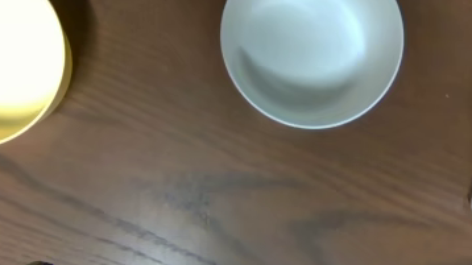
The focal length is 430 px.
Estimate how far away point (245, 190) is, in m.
0.32
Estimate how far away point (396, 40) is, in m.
0.28
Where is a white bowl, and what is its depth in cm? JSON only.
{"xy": [311, 33], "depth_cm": 32.0}
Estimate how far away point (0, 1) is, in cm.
29.6
